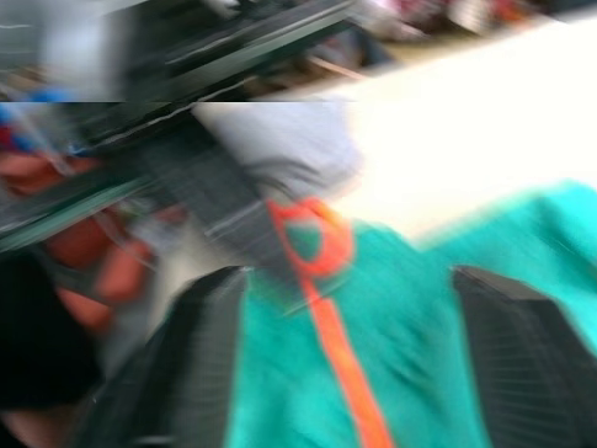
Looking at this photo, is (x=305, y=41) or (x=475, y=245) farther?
(x=475, y=245)

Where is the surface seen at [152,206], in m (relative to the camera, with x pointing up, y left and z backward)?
(0.005, 0.044, -0.149)

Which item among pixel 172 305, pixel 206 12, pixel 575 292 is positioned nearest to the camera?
pixel 172 305

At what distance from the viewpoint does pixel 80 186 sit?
175mm

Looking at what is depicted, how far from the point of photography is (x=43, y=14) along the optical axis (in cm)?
16.6

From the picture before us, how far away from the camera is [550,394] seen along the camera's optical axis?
2.44 inches

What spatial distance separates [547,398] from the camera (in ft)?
0.21

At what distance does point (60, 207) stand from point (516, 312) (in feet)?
0.51

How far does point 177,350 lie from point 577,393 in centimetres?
5.5

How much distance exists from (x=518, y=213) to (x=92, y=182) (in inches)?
7.68

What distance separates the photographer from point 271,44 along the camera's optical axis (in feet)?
0.46

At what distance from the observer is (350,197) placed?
336mm

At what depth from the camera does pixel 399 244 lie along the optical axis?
0.794ft

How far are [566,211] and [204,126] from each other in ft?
0.58

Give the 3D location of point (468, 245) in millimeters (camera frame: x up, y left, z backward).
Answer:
(-11, -83, -232)

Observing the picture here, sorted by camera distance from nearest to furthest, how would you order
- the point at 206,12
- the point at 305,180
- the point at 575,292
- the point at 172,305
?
1. the point at 172,305
2. the point at 206,12
3. the point at 575,292
4. the point at 305,180

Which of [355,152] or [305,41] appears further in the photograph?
[355,152]

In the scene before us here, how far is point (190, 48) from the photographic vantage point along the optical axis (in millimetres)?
133

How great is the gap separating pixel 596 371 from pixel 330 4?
13.1cm

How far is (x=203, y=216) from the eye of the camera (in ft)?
0.49

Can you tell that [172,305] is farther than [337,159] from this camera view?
No

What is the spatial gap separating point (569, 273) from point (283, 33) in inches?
6.37

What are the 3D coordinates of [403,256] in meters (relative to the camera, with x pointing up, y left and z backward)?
(-0.016, -0.051, -0.234)
